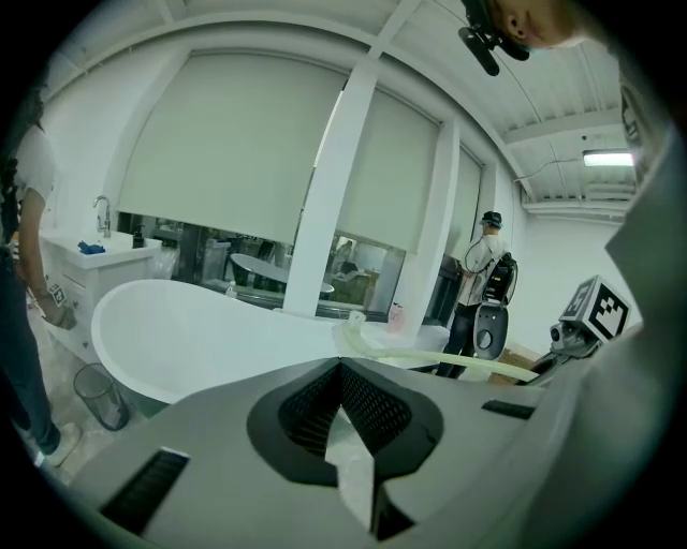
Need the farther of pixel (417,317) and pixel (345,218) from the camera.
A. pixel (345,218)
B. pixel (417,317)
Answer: B.
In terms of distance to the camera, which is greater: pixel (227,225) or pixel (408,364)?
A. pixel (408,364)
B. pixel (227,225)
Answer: A.
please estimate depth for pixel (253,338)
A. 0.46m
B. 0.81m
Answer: B.
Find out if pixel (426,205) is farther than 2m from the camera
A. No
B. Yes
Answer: A.
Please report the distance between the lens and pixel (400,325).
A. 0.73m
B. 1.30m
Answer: B.
